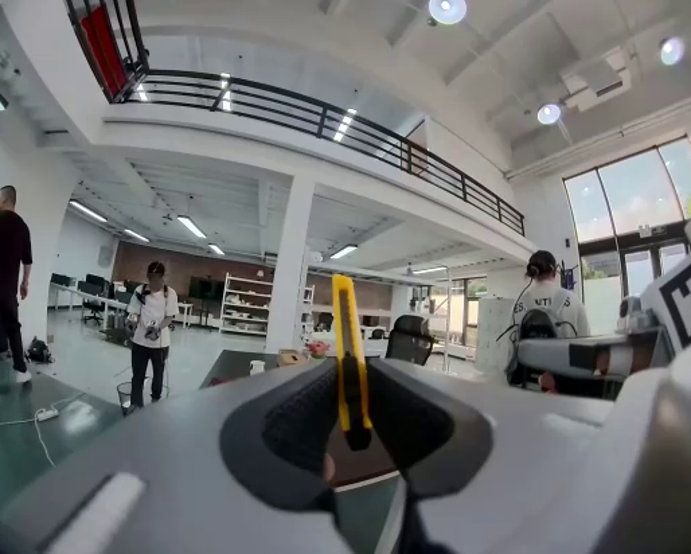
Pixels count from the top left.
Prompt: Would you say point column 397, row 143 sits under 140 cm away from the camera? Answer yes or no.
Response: no

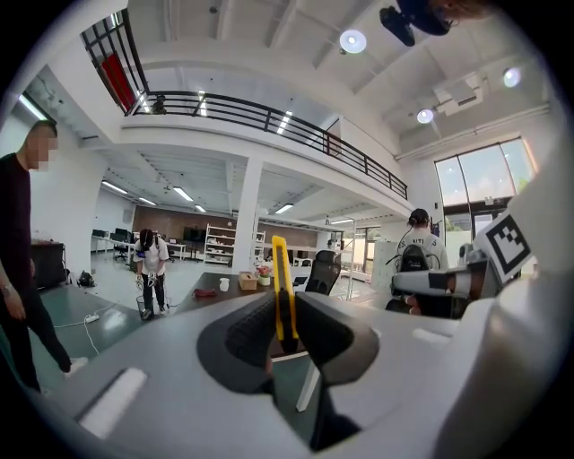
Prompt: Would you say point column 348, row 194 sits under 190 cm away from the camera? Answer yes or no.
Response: no

